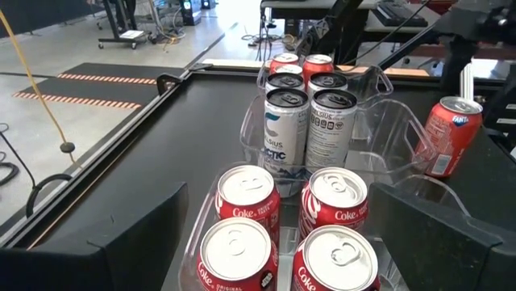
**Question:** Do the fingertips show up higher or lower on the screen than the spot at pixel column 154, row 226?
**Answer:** higher

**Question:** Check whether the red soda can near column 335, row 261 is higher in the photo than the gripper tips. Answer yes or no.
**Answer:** no

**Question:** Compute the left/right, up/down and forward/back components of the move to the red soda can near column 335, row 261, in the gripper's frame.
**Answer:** right 44 millimeters, down 85 millimeters, forward 52 millimeters

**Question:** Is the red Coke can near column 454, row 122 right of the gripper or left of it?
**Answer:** right

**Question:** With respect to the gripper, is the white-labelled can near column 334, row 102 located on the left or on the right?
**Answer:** right

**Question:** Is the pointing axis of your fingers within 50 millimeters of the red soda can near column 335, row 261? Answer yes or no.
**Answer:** no

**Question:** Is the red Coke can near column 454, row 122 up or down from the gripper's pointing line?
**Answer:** down

